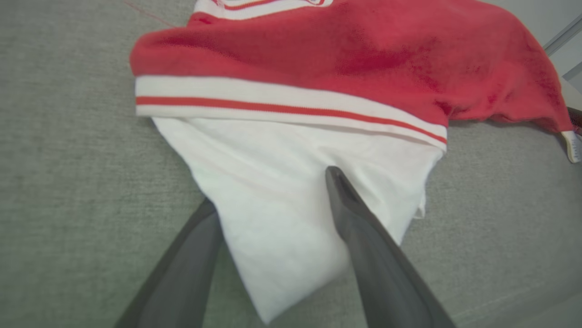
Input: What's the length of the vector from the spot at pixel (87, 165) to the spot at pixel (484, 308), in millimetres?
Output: 233
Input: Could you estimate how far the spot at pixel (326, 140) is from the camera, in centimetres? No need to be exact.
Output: 13
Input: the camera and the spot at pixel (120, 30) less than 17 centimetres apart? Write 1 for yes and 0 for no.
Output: 1
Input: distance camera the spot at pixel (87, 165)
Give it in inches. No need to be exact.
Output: 4
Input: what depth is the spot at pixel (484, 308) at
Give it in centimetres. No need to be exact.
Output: 13
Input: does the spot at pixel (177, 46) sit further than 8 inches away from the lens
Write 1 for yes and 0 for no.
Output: 0
